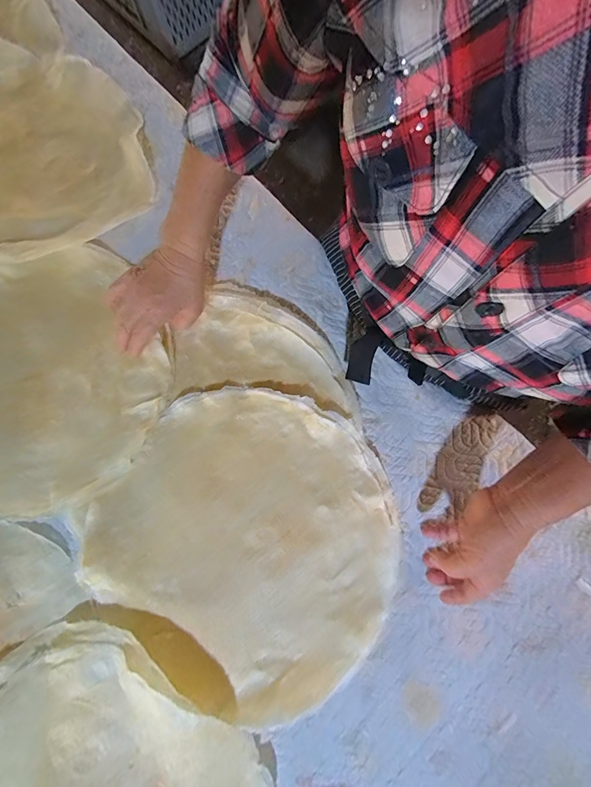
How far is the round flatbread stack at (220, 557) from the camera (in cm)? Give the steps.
Opposite edges: (360, 433), (156, 667)
Real size ≈ 37.5 cm
Size in the image = √((360 - 156)² + (667 - 433)²) = 310 px
Focal length ≈ 340 px
Distance = focal length · real size / size in the image = 340 · 37.5 / 310 = 41.1 cm
